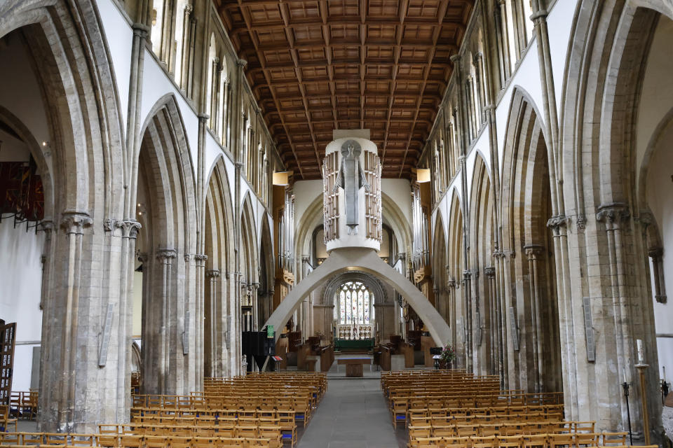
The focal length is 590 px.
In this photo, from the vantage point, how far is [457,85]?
22172 mm

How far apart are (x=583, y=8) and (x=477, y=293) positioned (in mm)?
12132

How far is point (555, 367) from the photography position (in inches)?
569

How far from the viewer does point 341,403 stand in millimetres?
16453

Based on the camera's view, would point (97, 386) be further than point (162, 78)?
No

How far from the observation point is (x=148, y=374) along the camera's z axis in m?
14.7

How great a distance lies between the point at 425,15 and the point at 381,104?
7541mm

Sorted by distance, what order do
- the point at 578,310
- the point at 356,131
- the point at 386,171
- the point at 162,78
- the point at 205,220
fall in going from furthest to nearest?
the point at 386,171
the point at 356,131
the point at 205,220
the point at 162,78
the point at 578,310

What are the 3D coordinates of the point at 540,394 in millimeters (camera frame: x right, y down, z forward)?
(4651, 3885, 13430)

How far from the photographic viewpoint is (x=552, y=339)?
14562mm

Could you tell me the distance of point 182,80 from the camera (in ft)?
51.5

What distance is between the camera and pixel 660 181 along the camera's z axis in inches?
596

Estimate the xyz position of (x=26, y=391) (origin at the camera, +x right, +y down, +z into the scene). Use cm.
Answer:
(-752, 408, 1434)

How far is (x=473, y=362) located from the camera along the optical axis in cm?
2066

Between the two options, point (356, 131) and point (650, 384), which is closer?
point (650, 384)

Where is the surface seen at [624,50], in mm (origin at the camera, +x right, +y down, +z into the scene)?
(4774, -2890, 9789)

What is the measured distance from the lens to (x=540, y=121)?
12.4 m

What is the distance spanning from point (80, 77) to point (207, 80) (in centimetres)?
773

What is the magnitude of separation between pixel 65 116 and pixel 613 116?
9.65 m

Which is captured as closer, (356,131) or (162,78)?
(162,78)

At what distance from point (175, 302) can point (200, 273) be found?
1.51 metres

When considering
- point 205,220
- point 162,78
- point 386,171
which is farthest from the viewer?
point 386,171

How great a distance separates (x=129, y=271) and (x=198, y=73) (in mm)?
7569
